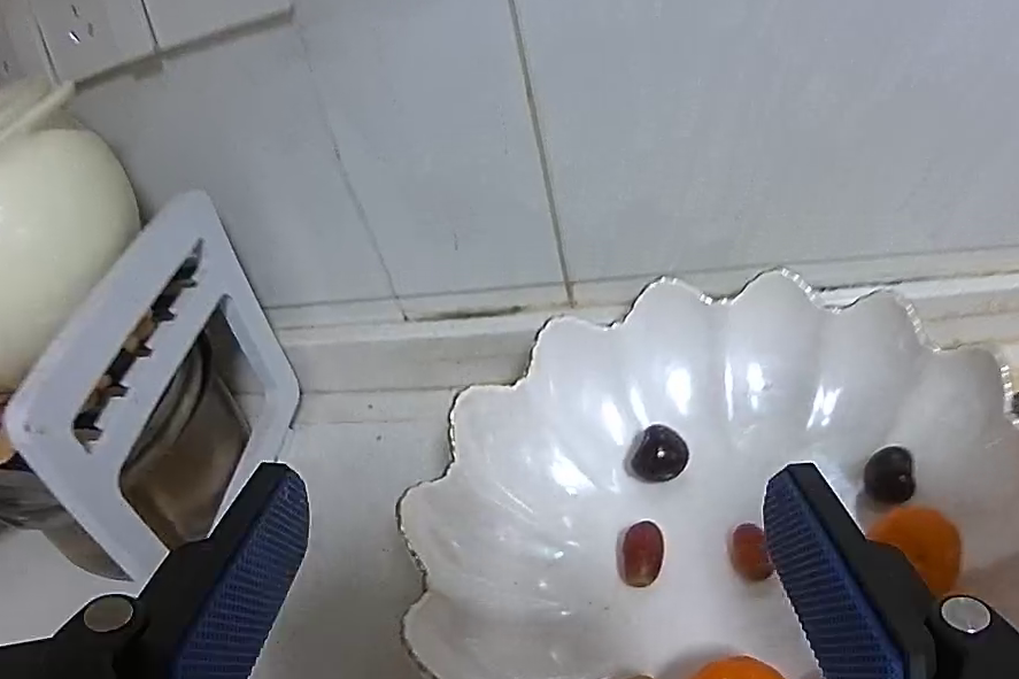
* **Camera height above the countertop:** 0.301 metres
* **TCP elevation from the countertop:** 0.197 metres
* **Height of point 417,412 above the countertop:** 0.000 metres
